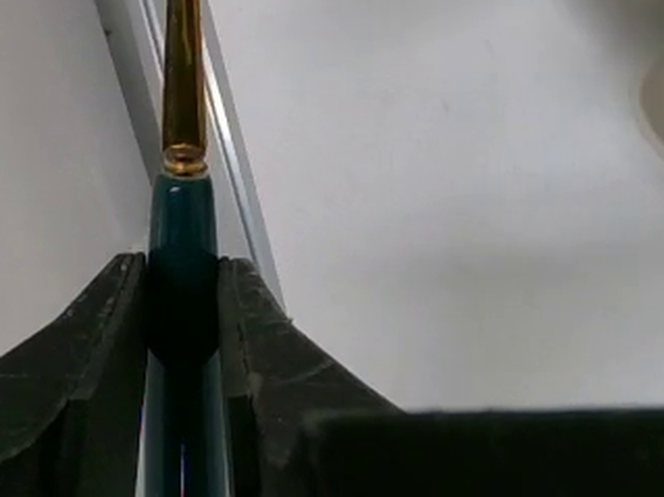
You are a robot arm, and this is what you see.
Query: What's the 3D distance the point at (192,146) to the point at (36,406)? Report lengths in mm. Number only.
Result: 63
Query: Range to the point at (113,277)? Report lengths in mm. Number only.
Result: 126
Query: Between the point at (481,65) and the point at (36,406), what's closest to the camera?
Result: point at (36,406)
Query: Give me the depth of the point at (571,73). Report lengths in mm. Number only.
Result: 260
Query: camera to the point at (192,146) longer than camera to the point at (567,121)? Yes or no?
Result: no
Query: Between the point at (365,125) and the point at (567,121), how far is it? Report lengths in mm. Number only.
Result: 78
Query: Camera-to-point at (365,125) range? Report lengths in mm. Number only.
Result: 313
